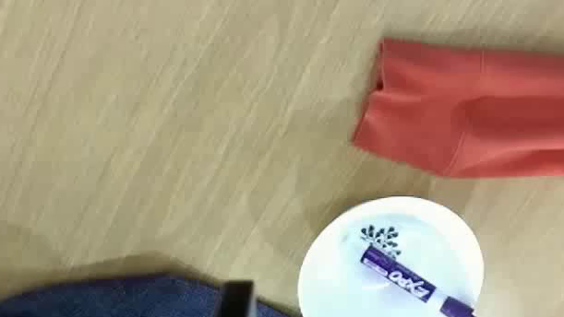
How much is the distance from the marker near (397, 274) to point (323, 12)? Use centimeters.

21.5 cm

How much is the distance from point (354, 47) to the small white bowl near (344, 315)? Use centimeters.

22.1 cm

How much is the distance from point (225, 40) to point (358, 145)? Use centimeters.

13.1 cm

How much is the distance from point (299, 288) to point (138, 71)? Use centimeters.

21.0 cm

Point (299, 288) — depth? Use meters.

0.545 m

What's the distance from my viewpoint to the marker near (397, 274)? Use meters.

0.547 m

